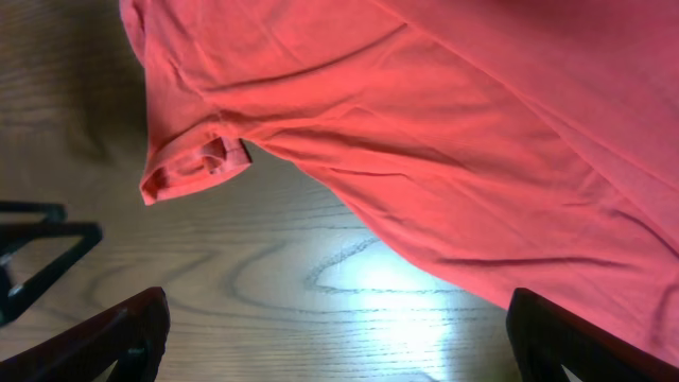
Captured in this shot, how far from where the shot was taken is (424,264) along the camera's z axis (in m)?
0.318

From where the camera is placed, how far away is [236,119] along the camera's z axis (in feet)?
1.075

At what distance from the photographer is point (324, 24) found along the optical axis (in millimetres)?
301

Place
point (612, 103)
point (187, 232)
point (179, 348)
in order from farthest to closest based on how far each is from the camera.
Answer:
point (179, 348) → point (187, 232) → point (612, 103)

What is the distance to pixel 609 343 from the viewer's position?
6.4 cm

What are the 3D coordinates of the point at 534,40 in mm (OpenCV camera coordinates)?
(152, -115, 263)

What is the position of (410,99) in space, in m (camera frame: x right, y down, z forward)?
(0.063, -0.077, 0.294)

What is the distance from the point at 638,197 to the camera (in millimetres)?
265

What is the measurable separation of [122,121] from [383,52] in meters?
0.289

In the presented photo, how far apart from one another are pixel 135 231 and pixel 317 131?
0.252m

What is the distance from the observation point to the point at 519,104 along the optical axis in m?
0.274

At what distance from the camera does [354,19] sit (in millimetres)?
294

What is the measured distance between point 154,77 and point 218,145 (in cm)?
10.4

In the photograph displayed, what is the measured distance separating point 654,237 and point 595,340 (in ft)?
0.931

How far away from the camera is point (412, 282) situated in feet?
1.063

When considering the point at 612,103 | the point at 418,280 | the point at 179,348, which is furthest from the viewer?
the point at 179,348

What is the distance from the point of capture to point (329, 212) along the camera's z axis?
332 mm

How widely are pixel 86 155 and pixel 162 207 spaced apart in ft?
0.375

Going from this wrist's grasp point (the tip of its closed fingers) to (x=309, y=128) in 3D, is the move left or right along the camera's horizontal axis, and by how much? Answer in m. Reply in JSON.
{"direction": "left", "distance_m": 0.025}

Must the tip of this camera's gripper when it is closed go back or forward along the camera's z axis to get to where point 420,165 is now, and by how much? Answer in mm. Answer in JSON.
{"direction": "forward", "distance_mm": 207}

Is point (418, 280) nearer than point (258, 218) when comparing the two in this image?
Yes

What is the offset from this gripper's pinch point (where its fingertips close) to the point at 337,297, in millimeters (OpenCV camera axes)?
(2, 74, 251)

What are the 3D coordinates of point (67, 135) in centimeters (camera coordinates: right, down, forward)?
(-31.3, -6.3, 39.7)

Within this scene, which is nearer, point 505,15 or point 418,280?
point 505,15

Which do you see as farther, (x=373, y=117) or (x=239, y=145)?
(x=239, y=145)

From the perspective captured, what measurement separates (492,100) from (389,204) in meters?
0.122

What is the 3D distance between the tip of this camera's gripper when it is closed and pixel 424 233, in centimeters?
23.2
